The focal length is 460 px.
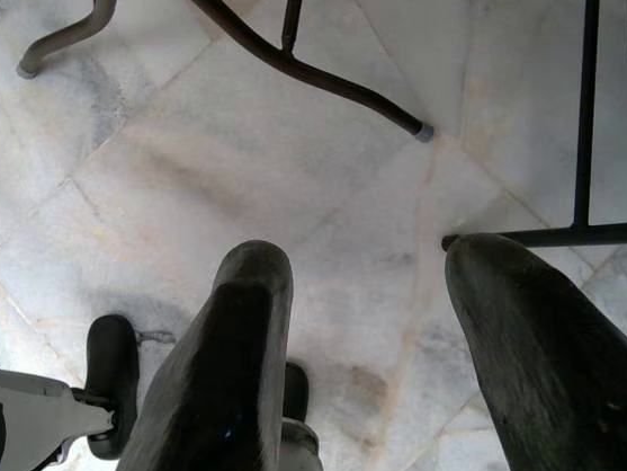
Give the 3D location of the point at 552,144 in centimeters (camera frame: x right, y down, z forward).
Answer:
(34.6, -13.2, 66.1)

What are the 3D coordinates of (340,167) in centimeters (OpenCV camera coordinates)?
(3.9, -10.0, 66.8)

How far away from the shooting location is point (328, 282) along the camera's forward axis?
2.145 feet

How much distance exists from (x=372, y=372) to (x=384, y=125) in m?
0.357

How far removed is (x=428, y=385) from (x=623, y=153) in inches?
17.20

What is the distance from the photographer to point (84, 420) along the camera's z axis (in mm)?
483

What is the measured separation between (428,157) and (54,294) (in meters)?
0.587

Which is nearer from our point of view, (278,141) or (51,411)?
(51,411)

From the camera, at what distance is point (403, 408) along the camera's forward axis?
63.3 cm

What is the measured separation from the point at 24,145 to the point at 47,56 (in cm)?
14.6

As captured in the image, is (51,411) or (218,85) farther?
(218,85)

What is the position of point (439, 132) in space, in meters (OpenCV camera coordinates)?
(0.185, -0.151, 0.669)

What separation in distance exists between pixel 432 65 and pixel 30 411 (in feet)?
2.142

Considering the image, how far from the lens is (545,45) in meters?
0.675

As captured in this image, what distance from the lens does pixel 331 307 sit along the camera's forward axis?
65.0 cm

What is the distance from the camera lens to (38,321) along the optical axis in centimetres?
65.9

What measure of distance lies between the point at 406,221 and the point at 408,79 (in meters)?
0.213

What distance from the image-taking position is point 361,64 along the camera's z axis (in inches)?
26.81

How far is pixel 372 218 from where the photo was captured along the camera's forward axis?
66.0 cm

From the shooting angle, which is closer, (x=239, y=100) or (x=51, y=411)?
(x=51, y=411)

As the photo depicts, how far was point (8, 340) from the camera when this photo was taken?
65.8 cm
